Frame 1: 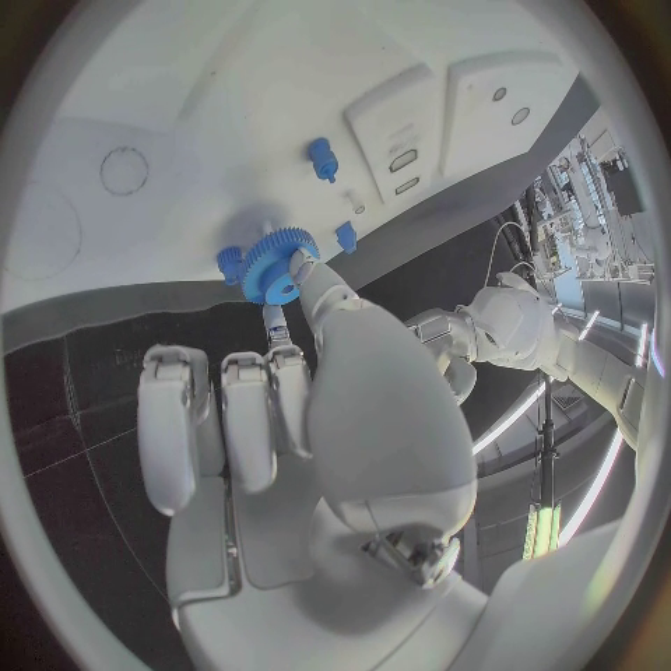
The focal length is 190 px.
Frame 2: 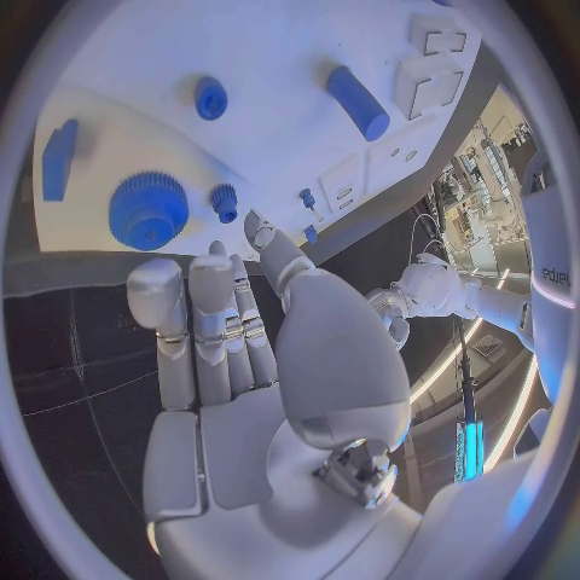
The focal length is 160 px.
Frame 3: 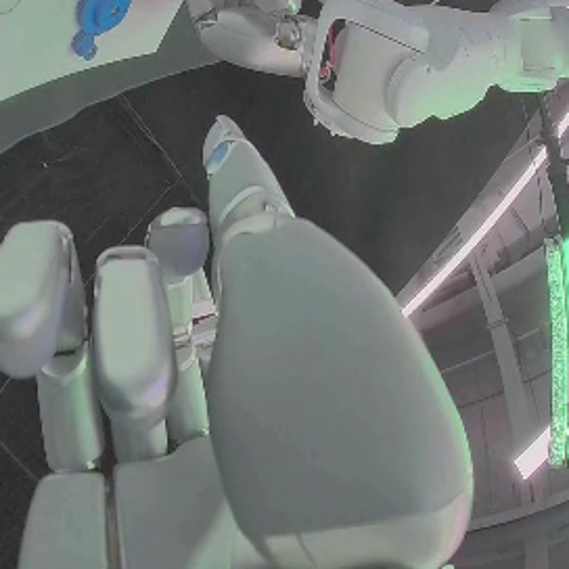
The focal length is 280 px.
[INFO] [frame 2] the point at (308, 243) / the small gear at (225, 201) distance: 28.1 centimetres
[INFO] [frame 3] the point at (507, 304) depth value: 236.5 centimetres
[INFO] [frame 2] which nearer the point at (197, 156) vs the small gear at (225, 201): the point at (197, 156)
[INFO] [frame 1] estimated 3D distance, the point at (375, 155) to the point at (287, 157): 5.9 centimetres
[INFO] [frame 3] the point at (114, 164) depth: 69.1 centimetres
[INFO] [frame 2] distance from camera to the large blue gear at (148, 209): 7.9 centimetres
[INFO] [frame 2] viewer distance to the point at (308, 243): 37.8 centimetres
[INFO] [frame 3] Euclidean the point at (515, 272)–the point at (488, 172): 195.9 centimetres
